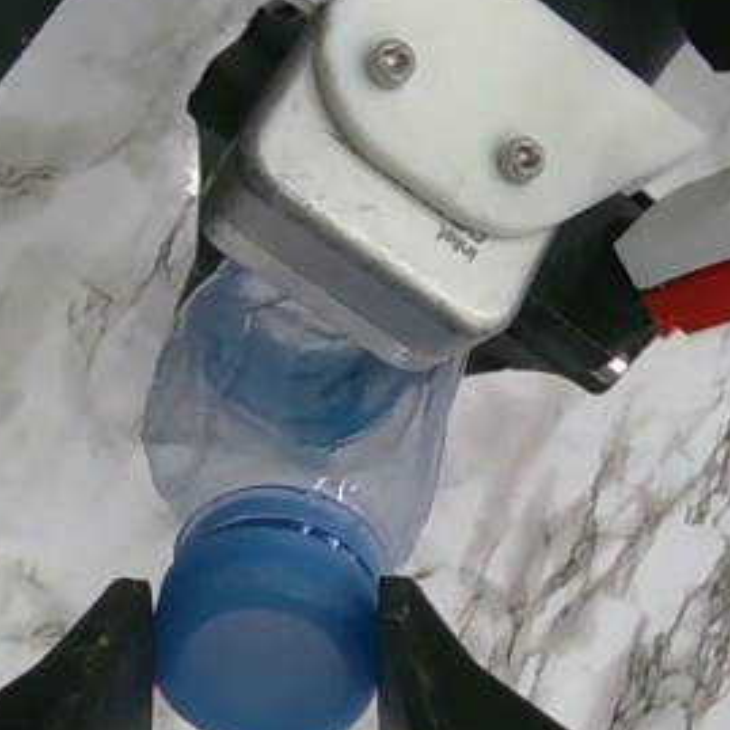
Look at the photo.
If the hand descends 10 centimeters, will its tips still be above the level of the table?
Yes

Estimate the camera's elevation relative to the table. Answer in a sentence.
It's 38.5 centimeters up.

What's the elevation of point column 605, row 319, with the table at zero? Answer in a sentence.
Its height is 27.1 centimeters.

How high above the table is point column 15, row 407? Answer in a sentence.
It's 0.0 centimeters up.

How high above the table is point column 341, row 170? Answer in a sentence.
It's 26.6 centimeters up.

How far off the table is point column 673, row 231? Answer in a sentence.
It's 28.7 centimeters up.

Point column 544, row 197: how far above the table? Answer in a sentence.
Its height is 27.3 centimeters.

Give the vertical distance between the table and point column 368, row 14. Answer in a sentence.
It's 26.6 centimeters up.

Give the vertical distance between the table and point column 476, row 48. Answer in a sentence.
Its height is 26.9 centimeters.

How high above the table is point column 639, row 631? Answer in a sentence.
It's 0.0 centimeters up.

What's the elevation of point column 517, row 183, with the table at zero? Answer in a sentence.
Its height is 27.2 centimeters.

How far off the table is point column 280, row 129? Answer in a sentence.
Its height is 26.4 centimeters.

